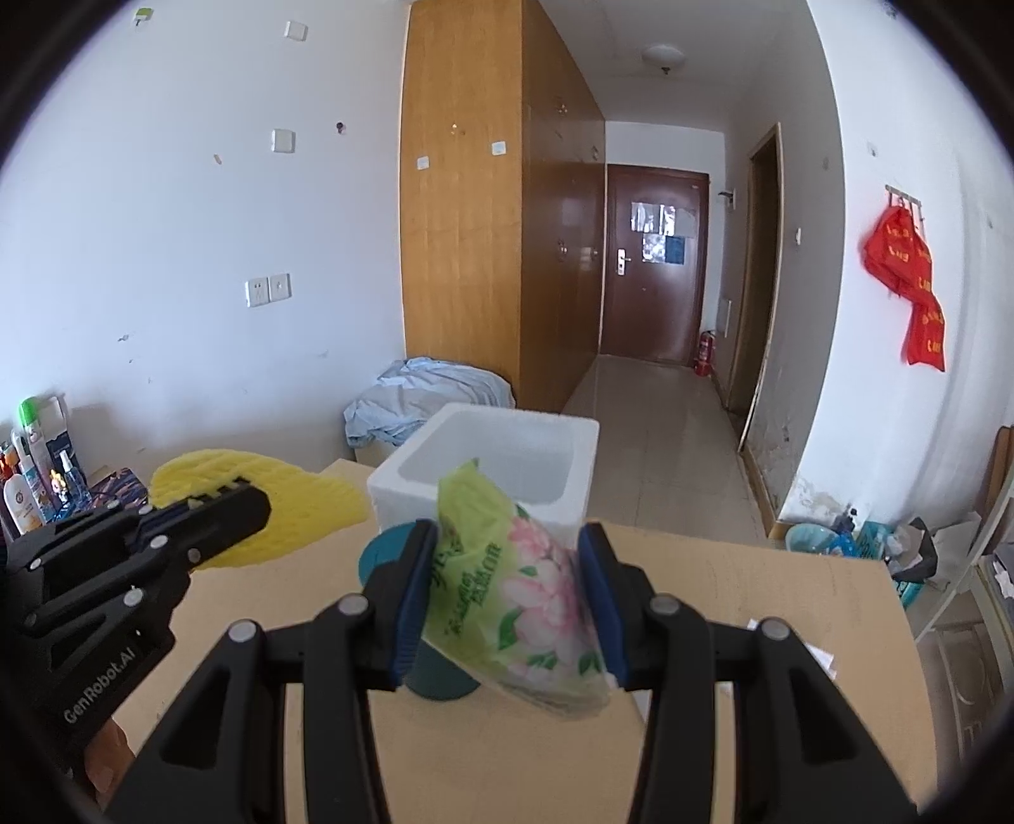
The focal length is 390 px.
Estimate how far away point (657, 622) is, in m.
0.071
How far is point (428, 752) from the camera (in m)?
0.231
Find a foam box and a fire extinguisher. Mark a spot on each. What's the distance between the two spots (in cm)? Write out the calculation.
Foam box: at (540, 456), depth ~ 42.8 cm
Fire extinguisher: at (705, 347), depth ~ 340.9 cm
Gap across the image ~ 209.0 cm
Depth gap = 340.9 - 42.8 = 298.1 cm
Straight-line distance = sqrt(gap across the image**2 + depth gap**2) = sqrt(209.0**2 + 298.1**2) = 364.1 cm
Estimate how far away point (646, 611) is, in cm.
7.4
